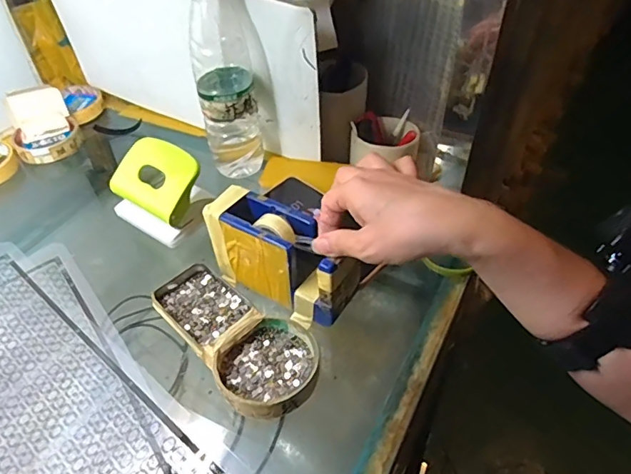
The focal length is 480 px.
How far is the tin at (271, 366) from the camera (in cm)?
38.4
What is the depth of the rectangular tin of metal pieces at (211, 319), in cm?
43.0
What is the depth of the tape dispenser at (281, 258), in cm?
42.9
